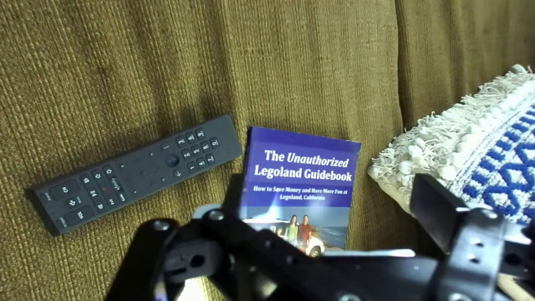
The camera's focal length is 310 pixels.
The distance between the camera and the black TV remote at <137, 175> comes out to 0.27 m.
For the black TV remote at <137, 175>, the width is 0.04 m.
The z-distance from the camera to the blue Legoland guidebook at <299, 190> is 0.36 m.
